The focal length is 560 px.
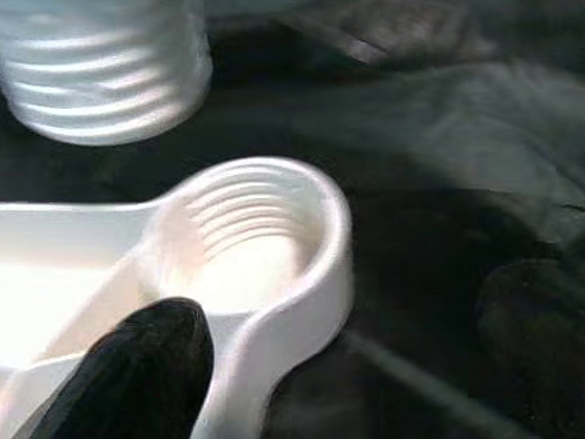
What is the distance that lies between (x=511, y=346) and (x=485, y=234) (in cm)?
9.9

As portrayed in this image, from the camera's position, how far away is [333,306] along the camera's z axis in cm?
16.1

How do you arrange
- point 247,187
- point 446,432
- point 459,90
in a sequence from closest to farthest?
point 446,432
point 247,187
point 459,90

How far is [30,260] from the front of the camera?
187 mm

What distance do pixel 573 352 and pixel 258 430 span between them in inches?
3.72

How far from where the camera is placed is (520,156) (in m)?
0.200

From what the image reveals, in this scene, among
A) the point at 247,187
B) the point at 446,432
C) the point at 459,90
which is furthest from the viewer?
the point at 459,90

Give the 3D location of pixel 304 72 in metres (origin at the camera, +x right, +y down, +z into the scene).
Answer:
(0.005, -0.064, 0.246)

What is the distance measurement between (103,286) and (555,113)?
0.173m

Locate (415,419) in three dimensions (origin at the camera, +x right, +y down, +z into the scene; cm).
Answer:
(3.3, 5.3, 14.6)

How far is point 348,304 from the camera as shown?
17.0cm

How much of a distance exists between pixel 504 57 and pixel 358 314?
5.33 inches

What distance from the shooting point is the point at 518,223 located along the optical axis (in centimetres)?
18.3

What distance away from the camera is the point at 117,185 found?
0.708 ft

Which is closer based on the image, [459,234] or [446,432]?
[446,432]

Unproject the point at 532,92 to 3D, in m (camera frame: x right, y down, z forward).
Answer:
(0.094, -0.049, 0.219)

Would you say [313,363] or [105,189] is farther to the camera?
[105,189]

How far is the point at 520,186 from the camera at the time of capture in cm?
19.2

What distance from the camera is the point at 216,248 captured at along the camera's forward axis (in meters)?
0.181

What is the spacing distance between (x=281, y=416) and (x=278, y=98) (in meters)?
0.136

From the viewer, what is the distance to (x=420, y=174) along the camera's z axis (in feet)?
0.662
